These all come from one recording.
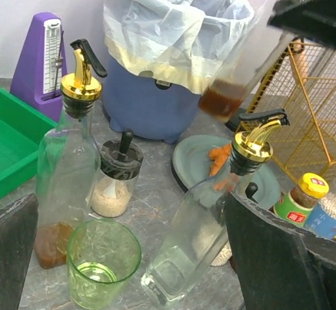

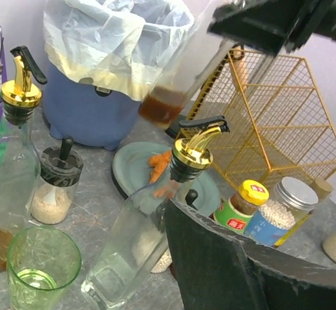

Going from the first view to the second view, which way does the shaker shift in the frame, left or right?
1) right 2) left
2

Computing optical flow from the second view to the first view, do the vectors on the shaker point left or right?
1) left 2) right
2

